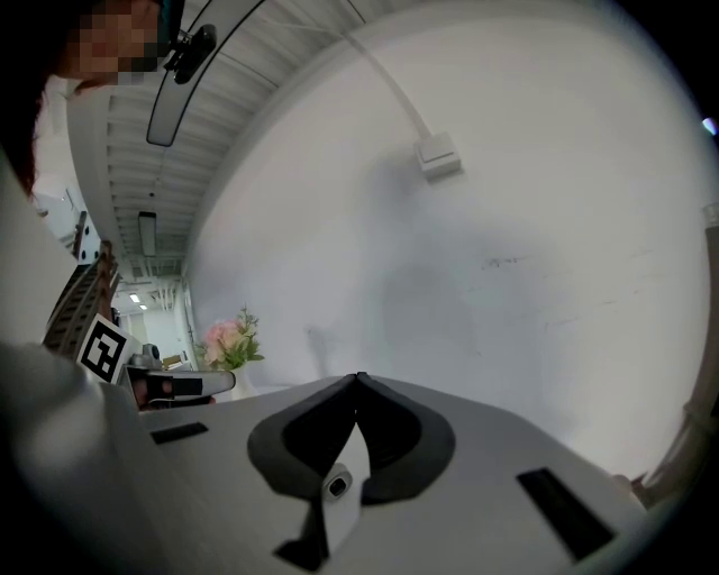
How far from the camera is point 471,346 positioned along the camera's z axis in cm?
32.3

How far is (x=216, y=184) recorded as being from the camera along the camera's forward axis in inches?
43.65

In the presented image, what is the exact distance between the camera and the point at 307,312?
573 millimetres

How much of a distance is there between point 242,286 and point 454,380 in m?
1.025

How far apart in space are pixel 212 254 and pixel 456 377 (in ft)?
5.548

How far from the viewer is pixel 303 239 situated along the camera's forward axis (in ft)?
1.825

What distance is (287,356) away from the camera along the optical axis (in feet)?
2.176

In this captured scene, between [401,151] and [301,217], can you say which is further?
[301,217]

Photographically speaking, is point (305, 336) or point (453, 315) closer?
point (453, 315)

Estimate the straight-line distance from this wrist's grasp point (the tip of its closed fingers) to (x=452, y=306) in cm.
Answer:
31.9

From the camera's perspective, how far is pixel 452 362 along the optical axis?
1.133 ft

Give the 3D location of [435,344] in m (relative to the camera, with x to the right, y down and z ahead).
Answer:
(0.180, 0.125, 0.365)

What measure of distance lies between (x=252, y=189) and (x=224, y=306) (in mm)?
817

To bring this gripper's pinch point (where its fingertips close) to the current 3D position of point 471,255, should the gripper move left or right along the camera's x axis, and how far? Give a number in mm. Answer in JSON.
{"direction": "right", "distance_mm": 245}

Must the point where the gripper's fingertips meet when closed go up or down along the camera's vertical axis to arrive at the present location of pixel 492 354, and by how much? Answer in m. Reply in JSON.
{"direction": "down", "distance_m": 0.085}

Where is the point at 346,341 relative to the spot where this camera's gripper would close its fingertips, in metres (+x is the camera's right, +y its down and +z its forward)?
(-0.027, 0.102, 0.391)

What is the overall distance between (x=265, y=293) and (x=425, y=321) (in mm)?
660

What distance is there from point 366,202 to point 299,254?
293 mm

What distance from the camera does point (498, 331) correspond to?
29.3cm

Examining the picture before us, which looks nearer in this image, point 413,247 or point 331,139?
point 413,247

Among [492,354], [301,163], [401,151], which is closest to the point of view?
[492,354]

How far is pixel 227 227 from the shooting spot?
925 mm

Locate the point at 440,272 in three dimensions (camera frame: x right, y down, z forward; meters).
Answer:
(0.183, -0.040, 0.350)

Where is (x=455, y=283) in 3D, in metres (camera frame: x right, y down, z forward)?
(0.211, -0.015, 0.336)

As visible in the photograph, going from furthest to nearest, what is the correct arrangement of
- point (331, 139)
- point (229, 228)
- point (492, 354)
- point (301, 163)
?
point (229, 228) → point (301, 163) → point (331, 139) → point (492, 354)

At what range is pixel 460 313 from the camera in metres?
0.334

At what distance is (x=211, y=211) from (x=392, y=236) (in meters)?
1.667
